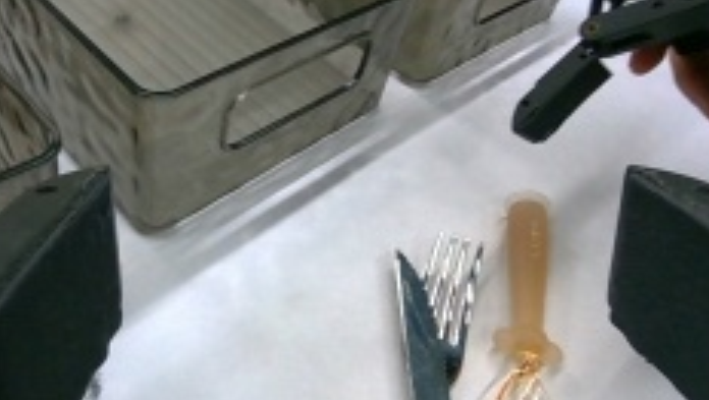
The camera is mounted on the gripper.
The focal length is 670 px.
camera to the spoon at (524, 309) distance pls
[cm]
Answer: 27.2 cm.
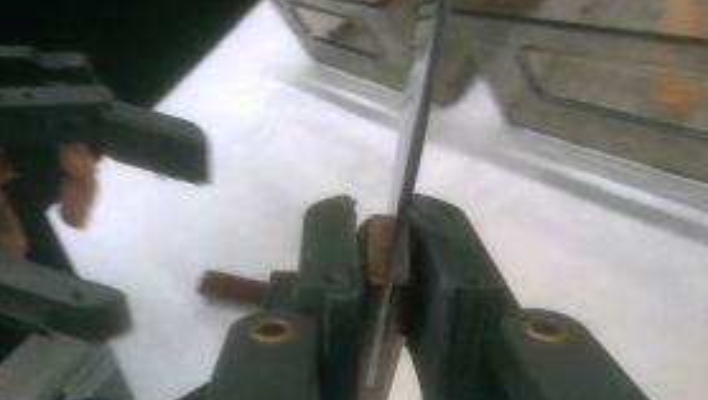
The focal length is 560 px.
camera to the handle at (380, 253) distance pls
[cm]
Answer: 8.9 cm.
